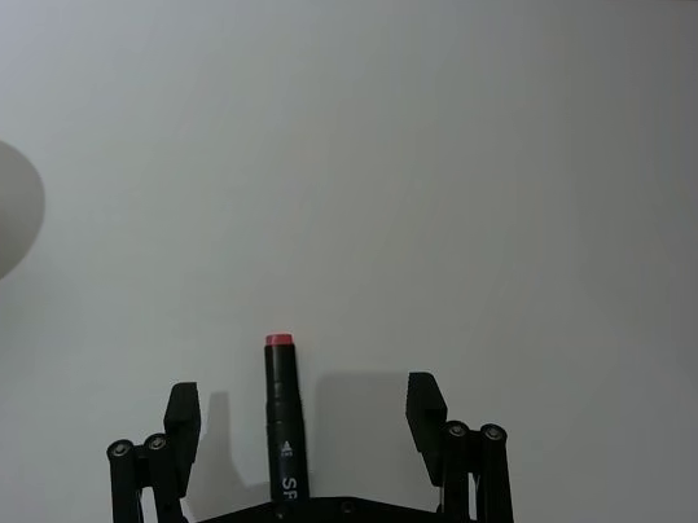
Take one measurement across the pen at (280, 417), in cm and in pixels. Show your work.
True span ≈ 1.8 cm
Edge pixels: (265, 418), (304, 416)
Span in the image = sqrt((304 - 265)^2 + (418 - 416)^2) = 39 px
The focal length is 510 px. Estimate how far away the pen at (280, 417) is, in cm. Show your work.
Depth = focal length * true span / span in the image = 510 * 1.8 / 39 = 23.5 cm
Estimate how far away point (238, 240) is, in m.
0.30
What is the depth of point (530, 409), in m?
0.27
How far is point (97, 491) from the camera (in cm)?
23.4
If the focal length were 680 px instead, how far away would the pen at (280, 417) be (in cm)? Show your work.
Depth = focal length * true span / span in the image = 680 * 1.8 / 39 = 31.4 cm
